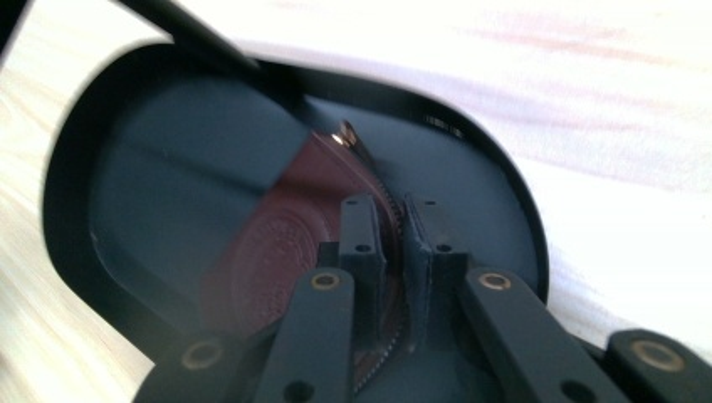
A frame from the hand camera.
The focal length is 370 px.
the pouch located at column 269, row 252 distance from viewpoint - 12.7 cm
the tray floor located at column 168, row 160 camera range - 23.3 cm
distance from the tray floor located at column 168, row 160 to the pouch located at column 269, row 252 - 14.5 cm
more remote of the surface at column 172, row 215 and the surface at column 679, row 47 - The surface at column 172, row 215
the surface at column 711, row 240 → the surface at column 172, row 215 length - 25.3 cm
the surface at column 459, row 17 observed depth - 17.4 cm
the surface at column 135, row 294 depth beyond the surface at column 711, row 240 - 10.0 cm
